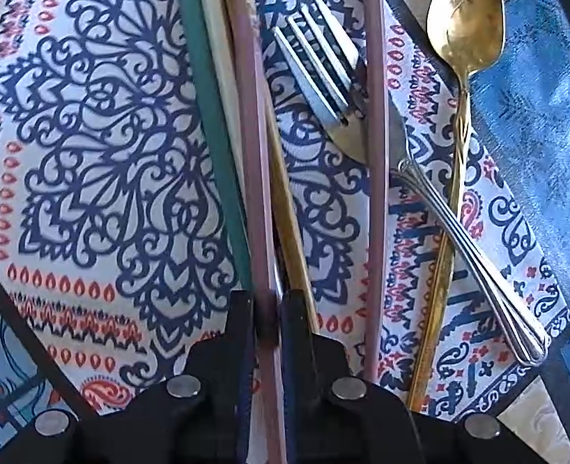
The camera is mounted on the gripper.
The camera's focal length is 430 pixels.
Q1. Give the 3D distance separating the gold spoon @ (470, 12) and the mauve chopstick @ (254, 138).
A: 0.20 m
B: 0.09 m
A1. B

Q2. Determine whether the teal chopstick @ (202, 75) is located at a distance greater than 0.28 m from the camera.
A: No
B: Yes
A2. A

Q3. Please report the distance between the lens and the gold spoon @ (470, 12).
A: 0.08 m
B: 0.13 m
A3. B

Q4. Depth estimate for the patterned cloth @ (104, 138), please.
A: 0.12 m
B: 0.22 m
C: 0.07 m
D: 0.38 m
A4. A

Q5. Let me know the depth of the steel fork @ (349, 137).
A: 0.07 m
B: 0.13 m
A5. B

Q6. Could you estimate how far the mauve chopstick @ (254, 138) is from the camera?
A: 0.12 m
B: 0.08 m
A6. A

